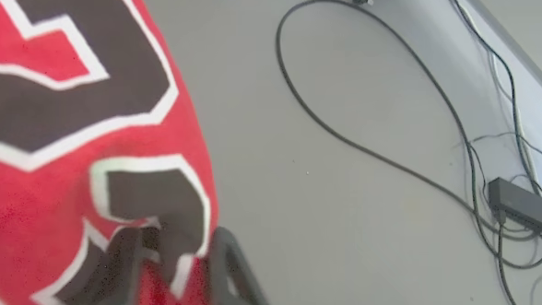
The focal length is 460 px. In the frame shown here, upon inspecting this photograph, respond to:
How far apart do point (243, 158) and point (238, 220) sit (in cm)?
9.9

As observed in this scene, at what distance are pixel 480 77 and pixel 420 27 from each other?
15.4 cm

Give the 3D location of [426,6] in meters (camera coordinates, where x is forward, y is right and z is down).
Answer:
(1.070, 0.313, -0.301)

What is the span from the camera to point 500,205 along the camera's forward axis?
0.82m

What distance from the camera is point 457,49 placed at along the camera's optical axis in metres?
1.04

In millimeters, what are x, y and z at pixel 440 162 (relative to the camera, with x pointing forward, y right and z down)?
(833, 273, 20)

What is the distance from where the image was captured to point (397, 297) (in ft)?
2.14

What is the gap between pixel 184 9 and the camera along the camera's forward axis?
746 mm

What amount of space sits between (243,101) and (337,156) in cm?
16.6

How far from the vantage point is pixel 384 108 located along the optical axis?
0.84 meters

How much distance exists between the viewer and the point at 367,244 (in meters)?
0.67

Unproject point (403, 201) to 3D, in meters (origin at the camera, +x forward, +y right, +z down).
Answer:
(0.749, 0.196, 0.076)

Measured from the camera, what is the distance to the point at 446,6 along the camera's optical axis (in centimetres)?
111.1

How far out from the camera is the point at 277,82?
757 millimetres

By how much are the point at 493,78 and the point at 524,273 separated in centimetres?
42.0

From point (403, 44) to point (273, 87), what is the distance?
0.34 meters

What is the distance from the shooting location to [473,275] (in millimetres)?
739

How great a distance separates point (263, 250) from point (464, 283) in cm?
32.5
